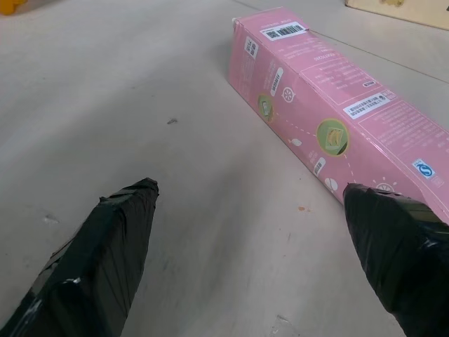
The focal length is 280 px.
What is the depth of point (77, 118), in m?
0.195
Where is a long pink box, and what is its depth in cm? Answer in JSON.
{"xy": [351, 130], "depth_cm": 15.4}
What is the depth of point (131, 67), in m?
0.236
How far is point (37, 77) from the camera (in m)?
0.215
